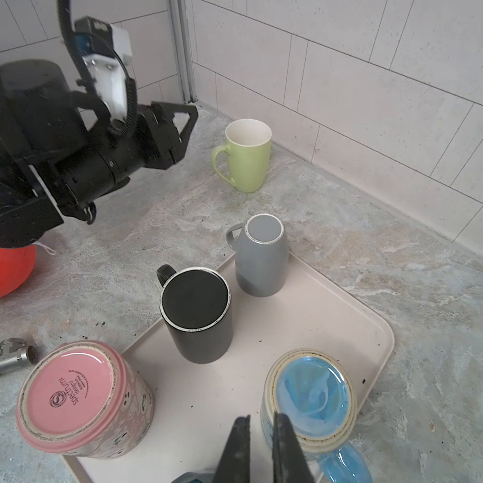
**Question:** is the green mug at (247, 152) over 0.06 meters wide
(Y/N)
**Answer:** Y

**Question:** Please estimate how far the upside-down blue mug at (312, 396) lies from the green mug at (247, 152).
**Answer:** around 0.386 meters

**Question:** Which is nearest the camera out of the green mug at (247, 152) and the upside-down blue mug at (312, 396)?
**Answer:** the upside-down blue mug

